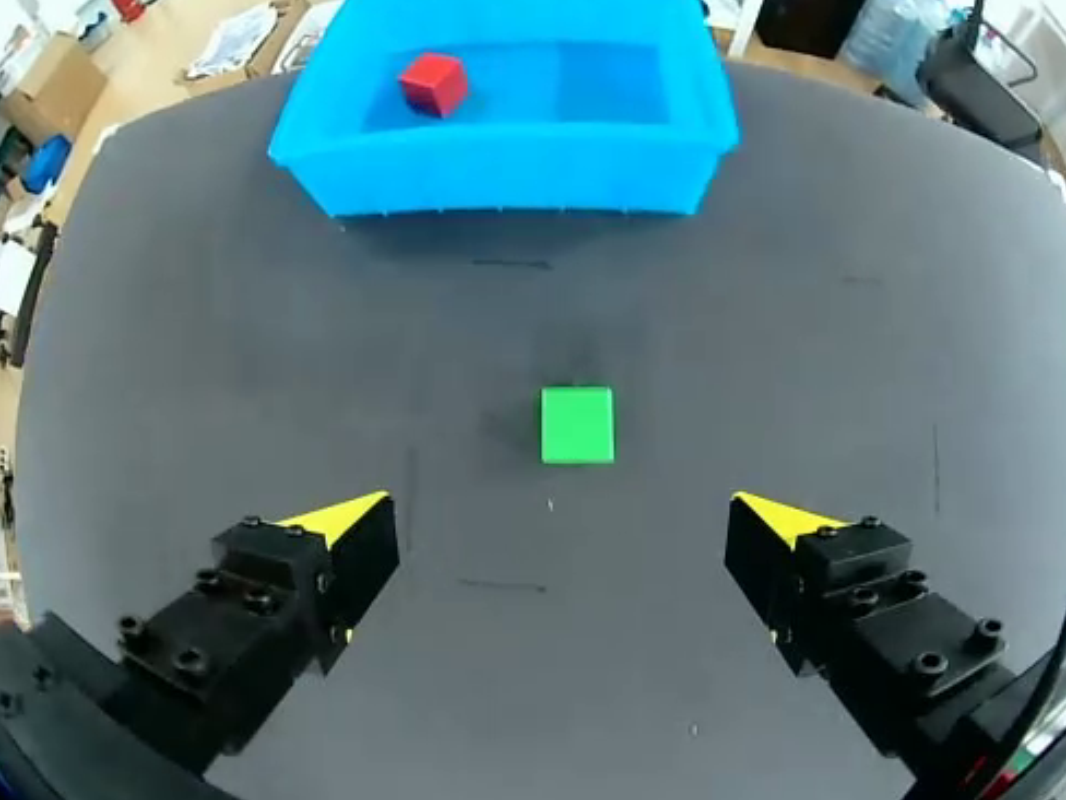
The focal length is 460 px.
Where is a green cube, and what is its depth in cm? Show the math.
Position in the image: (579, 427)
Edge pixels: (577, 385), (577, 464)
Apparent size = 464 − 385 = 79 px
Real size ≈ 3.2 cm
Distance = focal length × real size ÷ apparent size = 460 × 3.2 ÷ 79 = 18.6 cm
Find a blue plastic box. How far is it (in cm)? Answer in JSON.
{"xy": [503, 162], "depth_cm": 20.2}
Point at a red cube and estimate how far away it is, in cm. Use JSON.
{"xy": [429, 79], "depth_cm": 23.4}
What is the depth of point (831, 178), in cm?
26.2
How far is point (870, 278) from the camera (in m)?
0.241
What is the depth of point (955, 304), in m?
0.239
